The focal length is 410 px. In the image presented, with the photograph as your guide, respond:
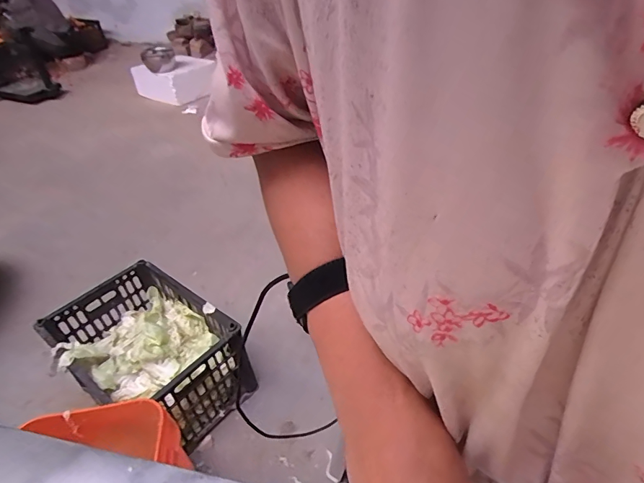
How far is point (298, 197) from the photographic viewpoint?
0.278 m

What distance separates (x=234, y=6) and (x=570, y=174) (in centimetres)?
20.6

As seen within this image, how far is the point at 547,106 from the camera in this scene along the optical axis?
4.32 inches

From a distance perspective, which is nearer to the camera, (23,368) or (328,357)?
(328,357)

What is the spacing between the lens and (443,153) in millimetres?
135

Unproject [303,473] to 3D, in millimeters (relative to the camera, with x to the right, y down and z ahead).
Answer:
(-47, 614, 1098)

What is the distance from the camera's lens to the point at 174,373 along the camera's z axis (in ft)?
3.684

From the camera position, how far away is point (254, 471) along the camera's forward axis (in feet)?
3.590

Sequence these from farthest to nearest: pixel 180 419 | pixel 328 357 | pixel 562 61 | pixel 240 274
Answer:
pixel 240 274 → pixel 180 419 → pixel 328 357 → pixel 562 61

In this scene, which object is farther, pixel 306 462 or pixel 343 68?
pixel 306 462

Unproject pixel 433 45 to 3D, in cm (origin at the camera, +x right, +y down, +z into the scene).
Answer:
(3.4, -6.0, 12.5)

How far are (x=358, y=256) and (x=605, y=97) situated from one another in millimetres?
119

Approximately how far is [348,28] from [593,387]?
16.5 cm

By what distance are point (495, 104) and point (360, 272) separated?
0.100 m

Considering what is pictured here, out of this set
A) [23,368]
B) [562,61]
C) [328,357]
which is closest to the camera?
[562,61]

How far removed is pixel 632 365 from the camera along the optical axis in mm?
137

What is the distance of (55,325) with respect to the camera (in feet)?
4.007

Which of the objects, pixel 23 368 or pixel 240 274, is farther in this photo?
pixel 240 274

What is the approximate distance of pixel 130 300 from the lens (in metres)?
1.399

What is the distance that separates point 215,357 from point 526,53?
113.1 centimetres

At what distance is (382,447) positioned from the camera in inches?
8.62

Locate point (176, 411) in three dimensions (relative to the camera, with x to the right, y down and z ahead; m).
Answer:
(-0.368, 0.434, 1.080)
